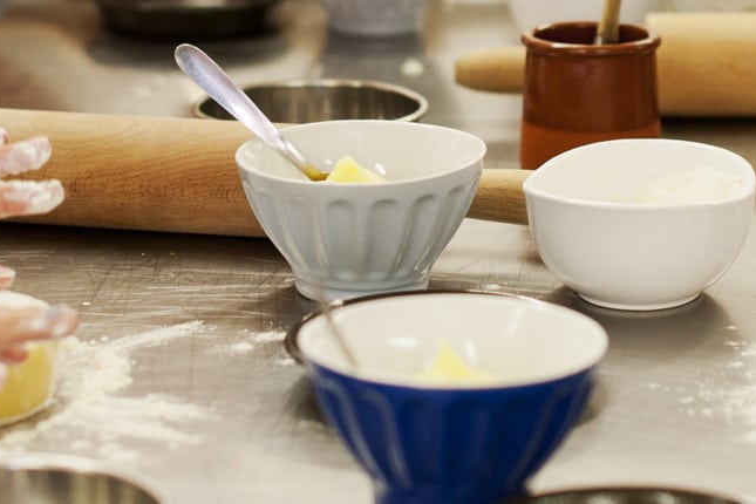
The front-to-back separation from the white ceramic bowl at pixel (x=363, y=211) back to pixel (x=734, y=65) is 0.44 meters.
As for pixel (x=387, y=426) and the wooden rolling pin at pixel (x=121, y=163), the farther away is the wooden rolling pin at pixel (x=121, y=163).
The distance between the lens and the silver spoon at pixel (x=238, y=104) is 1.25 meters.
Looking through the camera, pixel (x=615, y=244) is about 1.20 meters away.
Pixel (x=553, y=87) lies at roughly 1.37 meters from the camera.
